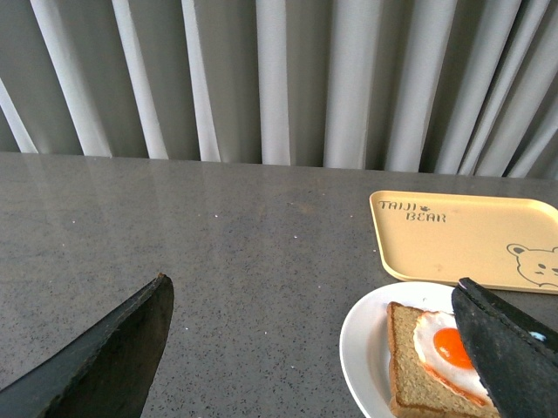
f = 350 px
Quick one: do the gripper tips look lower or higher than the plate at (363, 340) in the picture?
higher
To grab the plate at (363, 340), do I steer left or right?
right
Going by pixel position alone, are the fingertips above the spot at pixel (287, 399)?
yes
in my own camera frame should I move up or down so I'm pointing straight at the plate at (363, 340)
down
